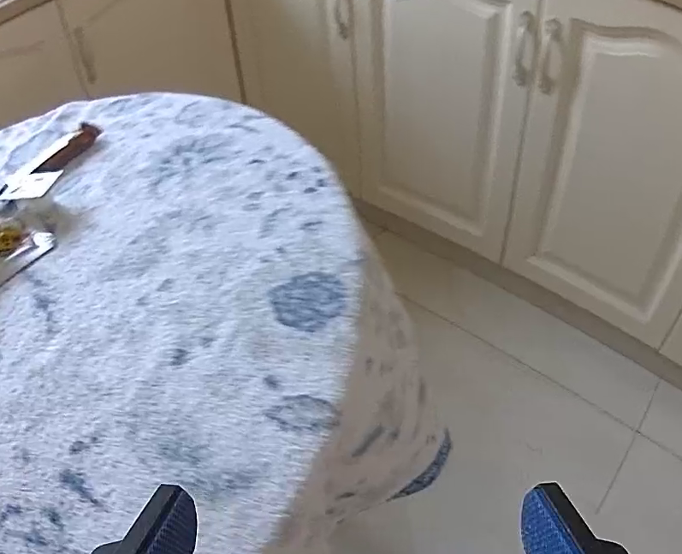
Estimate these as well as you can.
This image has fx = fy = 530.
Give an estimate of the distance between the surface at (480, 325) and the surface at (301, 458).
98.3 cm
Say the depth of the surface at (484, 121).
94.4 cm
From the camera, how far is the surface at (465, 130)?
98.9 cm
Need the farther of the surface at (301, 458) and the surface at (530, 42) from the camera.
the surface at (530, 42)
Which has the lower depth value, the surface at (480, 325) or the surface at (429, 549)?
the surface at (429, 549)
